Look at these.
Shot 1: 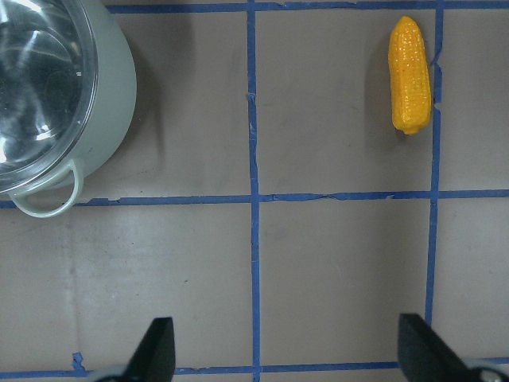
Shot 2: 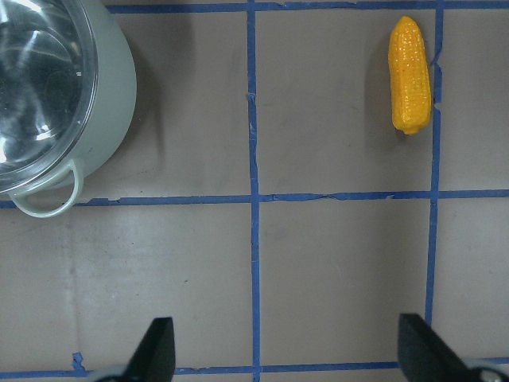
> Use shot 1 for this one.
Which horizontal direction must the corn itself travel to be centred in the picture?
left
